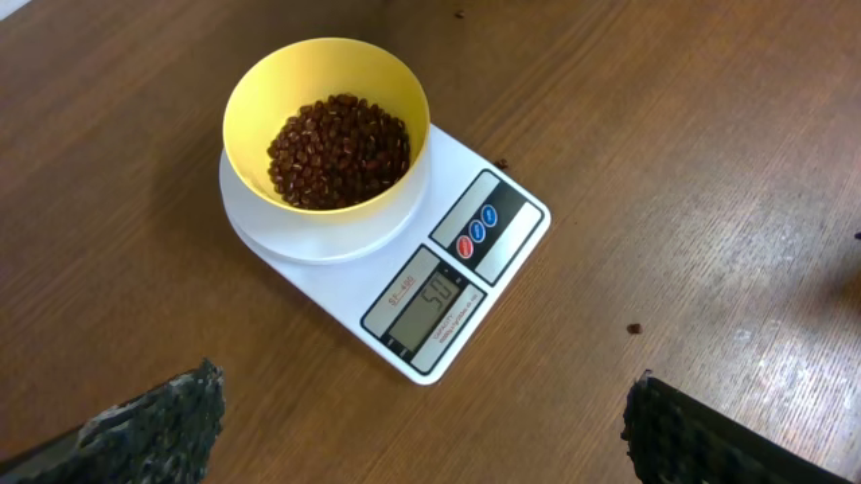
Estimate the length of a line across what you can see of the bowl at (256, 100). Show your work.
Actual span ≈ 11.3 cm
Opposite edges: (318, 216), (334, 38)
Span in the image = √((334 - 318)² + (216 - 38)²) = 179 px
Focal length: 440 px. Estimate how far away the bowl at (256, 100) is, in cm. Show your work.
Depth = focal length × actual span / span in the image = 440 × 11.3 / 179 = 27.8 cm
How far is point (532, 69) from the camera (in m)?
0.373
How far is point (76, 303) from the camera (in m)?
0.301
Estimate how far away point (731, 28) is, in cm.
39.3
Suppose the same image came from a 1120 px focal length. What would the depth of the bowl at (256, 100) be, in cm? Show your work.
Depth = focal length × actual span / span in the image = 1120 × 11.3 / 179 = 70.7 cm
